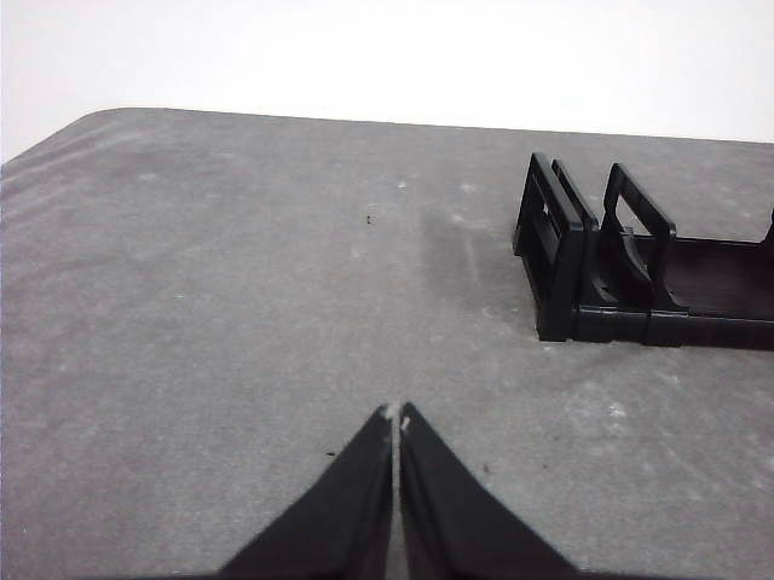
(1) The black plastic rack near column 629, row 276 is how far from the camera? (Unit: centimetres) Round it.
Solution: 37
